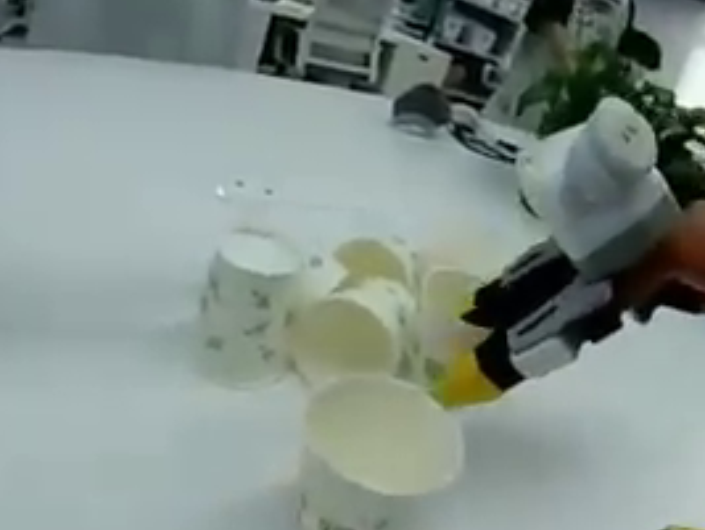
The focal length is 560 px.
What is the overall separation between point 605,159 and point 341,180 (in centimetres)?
52.2

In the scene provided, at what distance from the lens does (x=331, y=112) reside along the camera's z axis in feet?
3.393

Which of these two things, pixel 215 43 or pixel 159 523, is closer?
pixel 159 523

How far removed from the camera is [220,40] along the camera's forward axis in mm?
1077

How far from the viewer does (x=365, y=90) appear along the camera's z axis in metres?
3.026

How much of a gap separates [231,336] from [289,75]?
2751 millimetres

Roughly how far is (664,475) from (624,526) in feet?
0.294

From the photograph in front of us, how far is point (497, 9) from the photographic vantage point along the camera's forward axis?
4.962 metres

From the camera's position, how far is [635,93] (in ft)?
2.556

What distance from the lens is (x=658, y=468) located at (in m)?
0.398

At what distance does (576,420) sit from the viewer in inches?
16.90

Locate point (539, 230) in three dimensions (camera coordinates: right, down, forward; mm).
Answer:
(285, -54, 817)

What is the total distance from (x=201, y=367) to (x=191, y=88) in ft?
2.343

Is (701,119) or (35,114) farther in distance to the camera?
(701,119)

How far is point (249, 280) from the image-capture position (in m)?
0.327

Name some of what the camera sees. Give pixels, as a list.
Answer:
- potted plant (661, 122)

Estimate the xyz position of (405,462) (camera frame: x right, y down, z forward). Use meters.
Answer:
(0.023, 0.090, 0.242)

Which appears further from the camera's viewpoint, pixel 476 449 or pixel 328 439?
pixel 476 449
